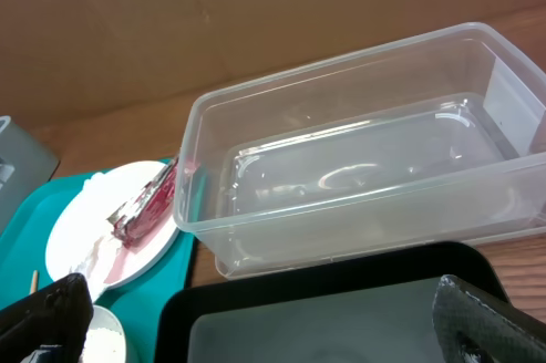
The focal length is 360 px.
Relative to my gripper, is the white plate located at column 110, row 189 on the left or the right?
With respect to the fingers, the white plate located at column 110, row 189 is located on the left.
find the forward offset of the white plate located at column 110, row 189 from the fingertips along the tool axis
Projected onto the approach axis, the distance from the fingertips to the white plate located at column 110, row 189 comes to 35.8 cm.
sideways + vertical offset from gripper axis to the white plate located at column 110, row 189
In the gripper frame, pointing the fingers straight at the white plate located at column 110, row 189 calls for a shift of 20.8 cm left and 16.7 cm down.
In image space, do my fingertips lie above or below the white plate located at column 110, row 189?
In the camera image, the fingertips are below the white plate located at column 110, row 189.
